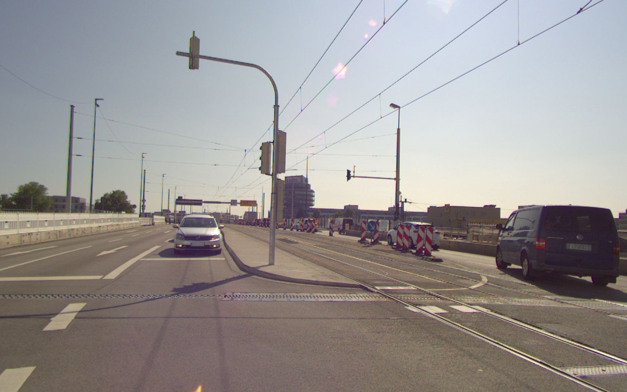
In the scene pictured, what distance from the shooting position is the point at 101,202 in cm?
4260

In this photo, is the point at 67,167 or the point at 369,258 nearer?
the point at 369,258

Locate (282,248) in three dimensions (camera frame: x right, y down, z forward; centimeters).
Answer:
(-124, 198, 1578)

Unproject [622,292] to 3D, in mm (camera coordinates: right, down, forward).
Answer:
(6510, 1974, 9088)

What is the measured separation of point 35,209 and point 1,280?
14459mm

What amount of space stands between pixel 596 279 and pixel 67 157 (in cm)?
3461

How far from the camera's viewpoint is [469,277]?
10315 mm

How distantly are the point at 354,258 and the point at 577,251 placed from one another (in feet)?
19.3

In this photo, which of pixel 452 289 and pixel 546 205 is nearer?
pixel 452 289

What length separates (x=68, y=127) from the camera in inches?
1258

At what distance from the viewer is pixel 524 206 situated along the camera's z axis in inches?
470

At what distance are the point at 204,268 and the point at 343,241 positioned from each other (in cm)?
1211

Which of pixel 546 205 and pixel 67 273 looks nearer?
pixel 67 273

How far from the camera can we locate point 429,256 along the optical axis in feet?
50.2

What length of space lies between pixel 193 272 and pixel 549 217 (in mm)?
8766

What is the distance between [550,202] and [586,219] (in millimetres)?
818

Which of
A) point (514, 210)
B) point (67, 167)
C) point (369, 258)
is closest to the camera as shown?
point (514, 210)

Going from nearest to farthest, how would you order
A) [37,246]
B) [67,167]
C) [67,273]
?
[67,273], [37,246], [67,167]

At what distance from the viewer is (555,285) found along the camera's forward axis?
9.63 metres

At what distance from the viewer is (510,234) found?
41.8ft

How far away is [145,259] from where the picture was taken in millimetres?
12350

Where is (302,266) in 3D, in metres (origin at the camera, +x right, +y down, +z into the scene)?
(-0.30, 1.79, 10.74)

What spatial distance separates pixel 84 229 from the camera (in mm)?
27530
